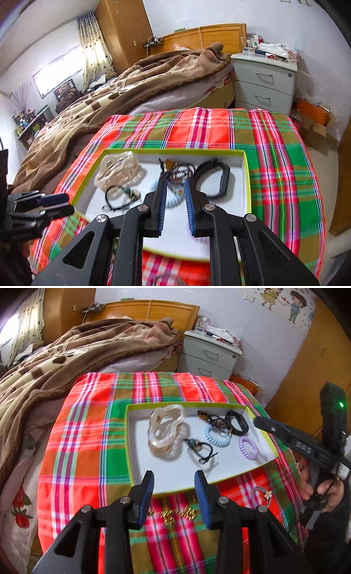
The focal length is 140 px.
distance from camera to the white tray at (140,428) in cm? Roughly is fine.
23
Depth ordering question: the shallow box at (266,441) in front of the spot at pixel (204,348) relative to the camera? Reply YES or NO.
YES
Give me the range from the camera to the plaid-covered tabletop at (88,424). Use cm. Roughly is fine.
21
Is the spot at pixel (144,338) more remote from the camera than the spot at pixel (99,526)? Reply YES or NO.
YES
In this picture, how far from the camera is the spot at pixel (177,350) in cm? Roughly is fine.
81
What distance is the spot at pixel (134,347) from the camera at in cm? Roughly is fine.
49
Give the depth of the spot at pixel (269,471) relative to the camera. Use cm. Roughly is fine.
23
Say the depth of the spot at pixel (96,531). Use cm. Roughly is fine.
6
